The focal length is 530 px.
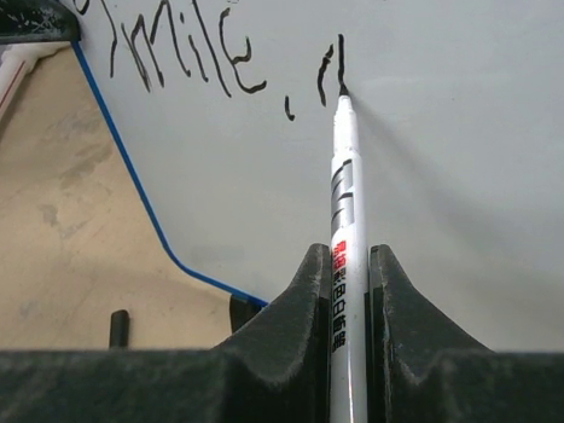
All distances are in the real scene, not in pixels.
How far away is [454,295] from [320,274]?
12.6 centimetres

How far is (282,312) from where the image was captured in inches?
3.94

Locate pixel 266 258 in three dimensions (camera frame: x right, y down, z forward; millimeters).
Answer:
(-7, 25, 293)

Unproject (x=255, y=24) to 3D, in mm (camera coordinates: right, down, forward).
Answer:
(-9, -71, 201)

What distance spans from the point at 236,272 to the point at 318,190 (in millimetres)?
104

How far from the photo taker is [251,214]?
0.277 meters

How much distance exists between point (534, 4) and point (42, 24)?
0.223 metres

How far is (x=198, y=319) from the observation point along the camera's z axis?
1.198 ft

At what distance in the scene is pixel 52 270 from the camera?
460mm

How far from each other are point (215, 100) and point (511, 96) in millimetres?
131

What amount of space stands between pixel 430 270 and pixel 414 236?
1.9 centimetres

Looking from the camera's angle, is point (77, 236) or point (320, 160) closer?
point (320, 160)

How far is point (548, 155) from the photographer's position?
0.161 metres

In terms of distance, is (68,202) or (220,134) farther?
(68,202)

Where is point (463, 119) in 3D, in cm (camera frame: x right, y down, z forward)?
(6.2, -3.2, 17.2)

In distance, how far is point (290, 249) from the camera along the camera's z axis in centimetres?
27.5

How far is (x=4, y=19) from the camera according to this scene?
0.260 metres

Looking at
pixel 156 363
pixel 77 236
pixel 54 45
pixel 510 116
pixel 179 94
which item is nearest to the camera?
pixel 156 363

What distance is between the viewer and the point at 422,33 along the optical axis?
16.3 cm

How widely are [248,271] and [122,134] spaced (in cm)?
10.3

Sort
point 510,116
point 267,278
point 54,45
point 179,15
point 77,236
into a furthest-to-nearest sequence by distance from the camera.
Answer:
point 54,45, point 77,236, point 267,278, point 179,15, point 510,116

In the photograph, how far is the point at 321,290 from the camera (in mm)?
115
